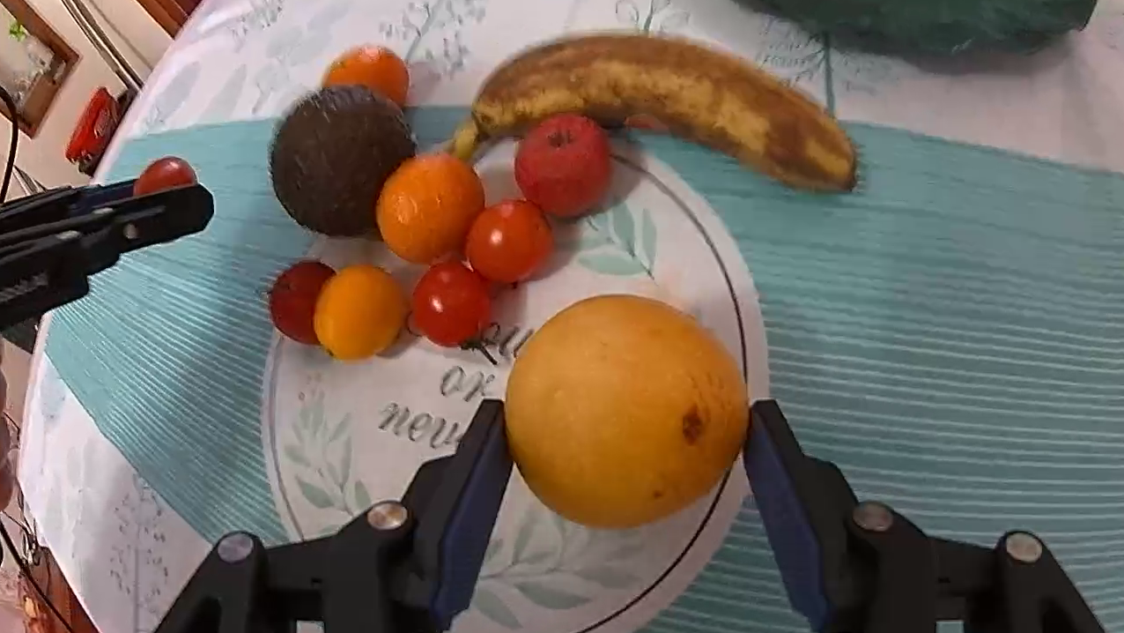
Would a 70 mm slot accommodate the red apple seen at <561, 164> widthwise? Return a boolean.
true
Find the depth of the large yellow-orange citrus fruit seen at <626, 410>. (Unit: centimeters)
9.8 cm
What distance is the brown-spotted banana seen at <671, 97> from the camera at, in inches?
6.7 in
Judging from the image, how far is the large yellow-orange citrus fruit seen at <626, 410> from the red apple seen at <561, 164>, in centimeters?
9.7 cm
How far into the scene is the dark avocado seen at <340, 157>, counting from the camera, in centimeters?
16.9 cm
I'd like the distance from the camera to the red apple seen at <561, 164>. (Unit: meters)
0.171 m
